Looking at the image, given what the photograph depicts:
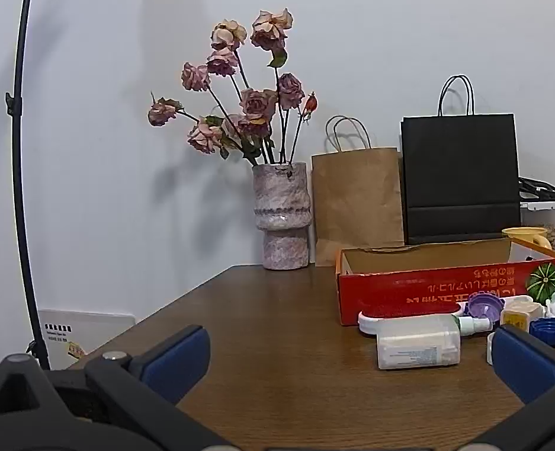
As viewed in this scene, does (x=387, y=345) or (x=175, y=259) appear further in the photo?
(x=175, y=259)

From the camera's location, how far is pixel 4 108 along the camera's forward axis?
1331 millimetres

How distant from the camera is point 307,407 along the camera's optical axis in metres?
0.372

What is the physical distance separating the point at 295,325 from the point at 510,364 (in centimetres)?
50.7

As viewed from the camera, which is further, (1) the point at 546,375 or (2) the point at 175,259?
(2) the point at 175,259

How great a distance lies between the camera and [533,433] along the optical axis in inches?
2.32

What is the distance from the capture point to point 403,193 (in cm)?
96.5

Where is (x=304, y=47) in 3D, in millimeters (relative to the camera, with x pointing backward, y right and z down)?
(-1060, 57, -451)

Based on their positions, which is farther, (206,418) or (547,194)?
(547,194)

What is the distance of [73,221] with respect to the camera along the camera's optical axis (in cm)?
128.7

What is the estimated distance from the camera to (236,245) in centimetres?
116.0

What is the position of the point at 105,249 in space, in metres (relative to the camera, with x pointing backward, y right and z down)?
(-1.266, -0.523, 0.073)

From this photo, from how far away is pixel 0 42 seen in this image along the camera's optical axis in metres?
1.321

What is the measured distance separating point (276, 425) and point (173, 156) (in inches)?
37.30

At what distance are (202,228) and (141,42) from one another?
56.9 centimetres

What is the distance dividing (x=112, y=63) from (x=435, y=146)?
37.39 inches

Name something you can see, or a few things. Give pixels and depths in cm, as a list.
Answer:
- brown wooden table (289, 358): 49.2 cm

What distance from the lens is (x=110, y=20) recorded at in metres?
1.194
